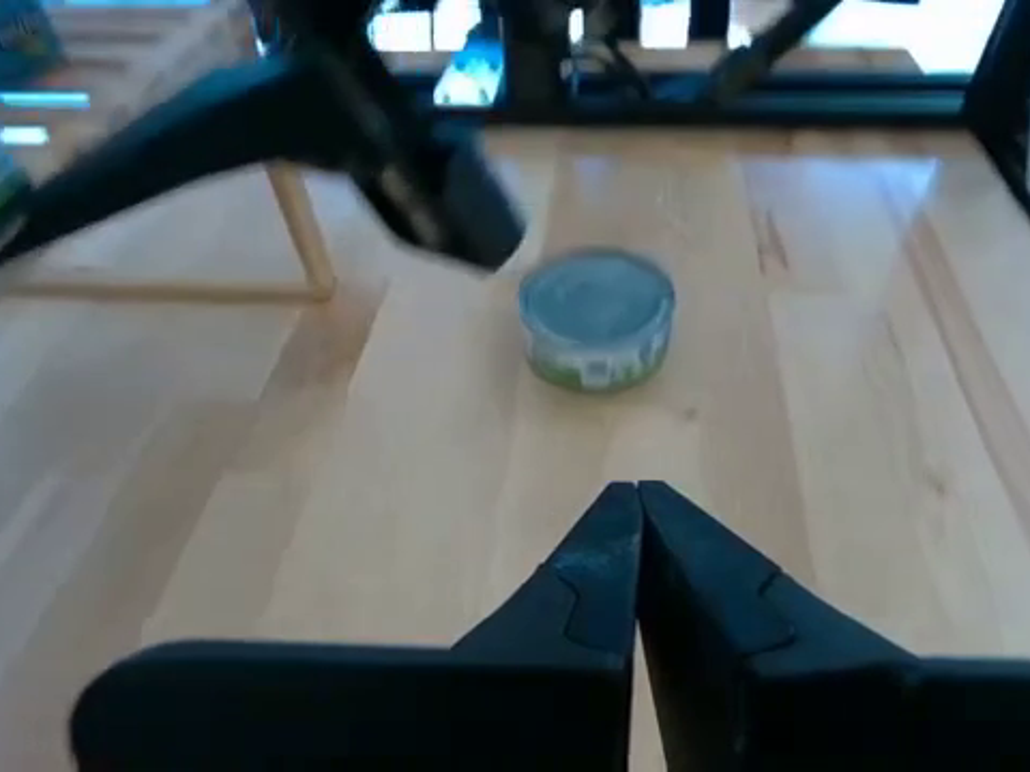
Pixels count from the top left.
For the green-labelled tin at pixel (599, 301), the width is 3.0 inches.
From the viewpoint of this photo, the green-labelled tin at pixel (599, 301) is 14.7 inches away.
